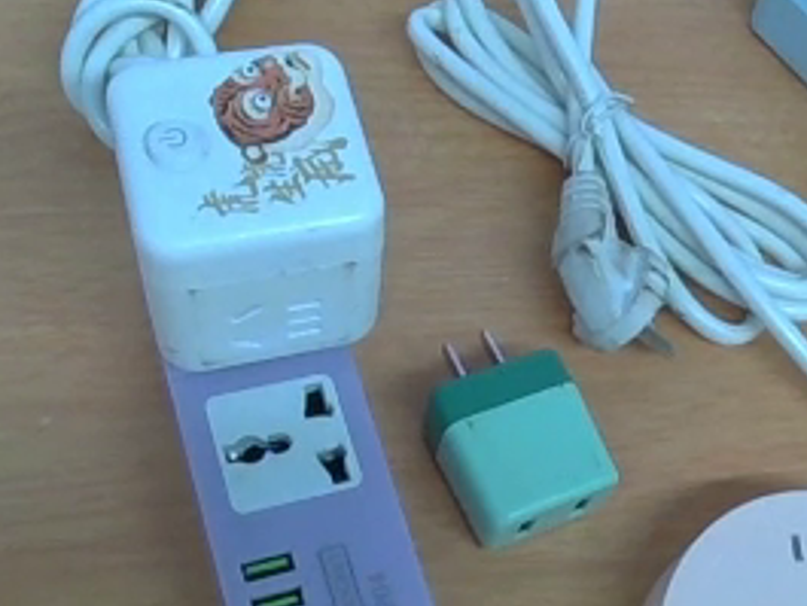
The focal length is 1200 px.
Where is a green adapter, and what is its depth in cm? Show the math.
Position in the image: (513, 440)
Endpoints: (478, 369), (556, 525)
Size in pixels = sqrt((556 - 478)**2 + (525 - 369)**2) = 174 px
Real size ~ 4.9 cm
Distance = focal length * real size / size in pixels = 1200 * 4.9 / 174 = 33.8 cm
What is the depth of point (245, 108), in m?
0.278
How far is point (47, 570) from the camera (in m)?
0.313
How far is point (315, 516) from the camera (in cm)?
30.3
